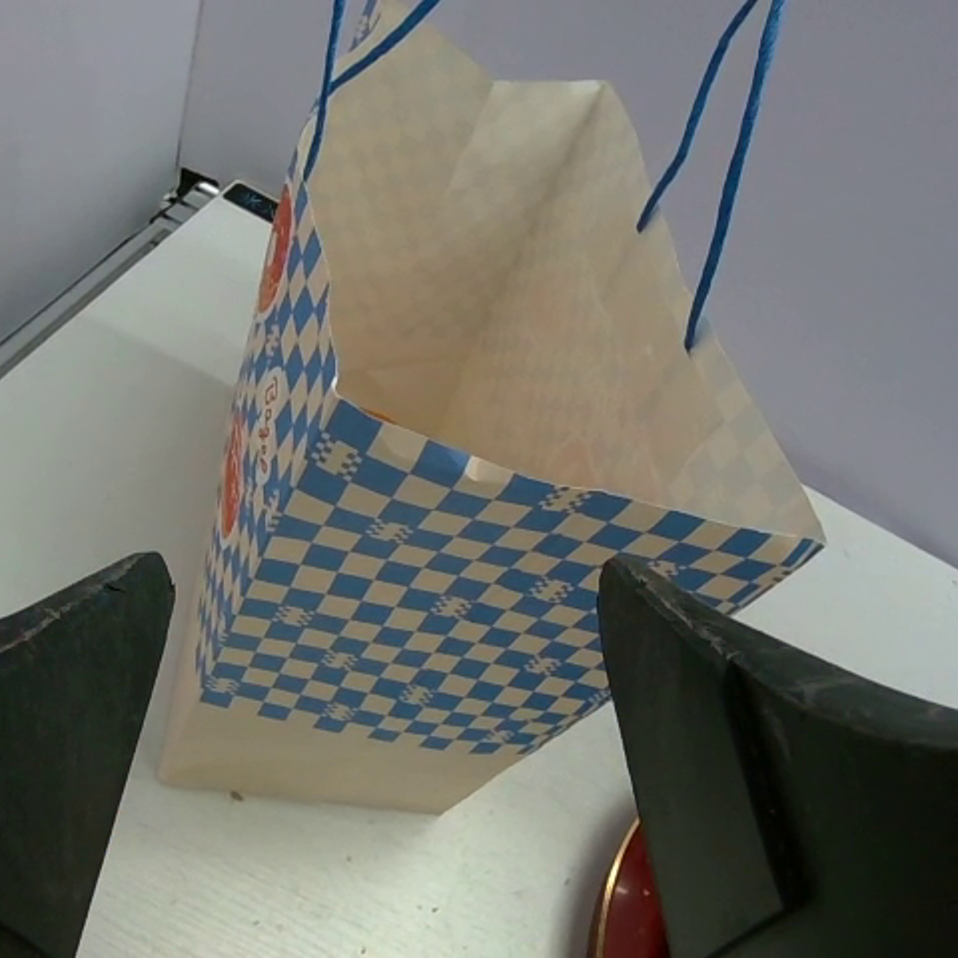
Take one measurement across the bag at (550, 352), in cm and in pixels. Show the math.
True size ≈ 34.9 cm
Edges: (464, 795), (603, 84)
Apparent size = √((603 − 464)² + (795 − 84)²) = 724 px
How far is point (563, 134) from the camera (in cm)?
38.4
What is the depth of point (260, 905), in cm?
36.4
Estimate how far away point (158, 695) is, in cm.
40.6
